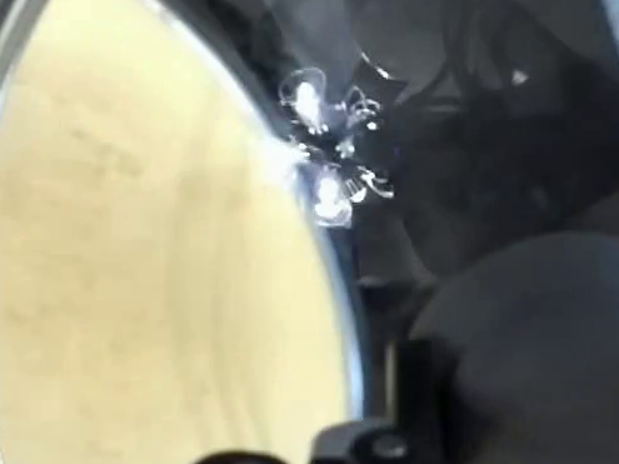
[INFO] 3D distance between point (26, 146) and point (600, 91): 0.185 meters.
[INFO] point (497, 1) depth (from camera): 0.291 meters.
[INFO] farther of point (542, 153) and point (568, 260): Point (542, 153).
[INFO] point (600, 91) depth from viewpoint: 0.290 meters.
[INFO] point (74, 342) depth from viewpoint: 0.321 meters.
